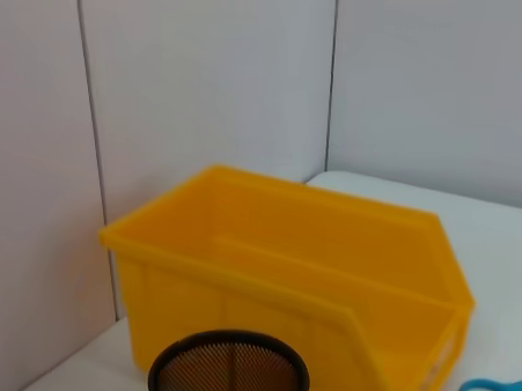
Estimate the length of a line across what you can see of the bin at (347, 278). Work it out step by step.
True span ~ 23.6 cm
Opposite edges: (118, 272), (460, 349)
Span in the image = sqrt((460 - 118)**2 + (349 - 272)**2) = 351 px
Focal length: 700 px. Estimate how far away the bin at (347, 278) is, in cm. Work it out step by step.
Distance from the camera = focal length * true span / span in the image = 700 * 23.6 / 351 = 47.1 cm
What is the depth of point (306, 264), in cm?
52.5
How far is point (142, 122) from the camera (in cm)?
54.5
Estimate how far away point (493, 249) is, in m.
0.667
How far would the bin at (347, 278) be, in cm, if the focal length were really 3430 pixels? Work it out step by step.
Distance from the camera = focal length * true span / span in the image = 3430 * 23.6 / 351 = 230.6 cm
